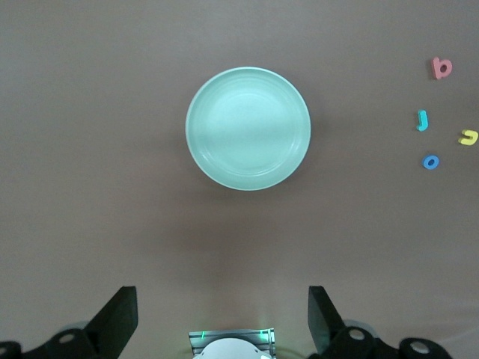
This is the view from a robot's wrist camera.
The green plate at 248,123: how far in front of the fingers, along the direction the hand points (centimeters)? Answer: 32.4 centimeters.
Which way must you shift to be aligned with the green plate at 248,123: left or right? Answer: Right.
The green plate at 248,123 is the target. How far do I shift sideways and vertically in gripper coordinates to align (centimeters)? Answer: Right: 2.1 centimeters and up: 13.2 centimeters.
